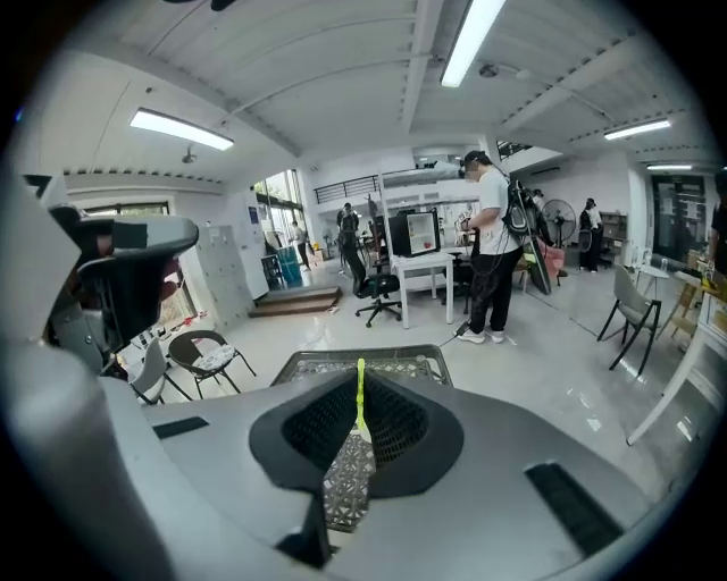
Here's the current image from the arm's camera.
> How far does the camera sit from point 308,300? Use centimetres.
Somewhere near 291cm.
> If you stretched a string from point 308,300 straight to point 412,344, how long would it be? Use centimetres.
Just about 201cm.
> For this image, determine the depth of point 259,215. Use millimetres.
Looks like 3861mm.
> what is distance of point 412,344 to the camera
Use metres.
I'd say 1.55m.
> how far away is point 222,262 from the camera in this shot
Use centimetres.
Depth: 241cm.
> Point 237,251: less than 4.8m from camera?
Yes
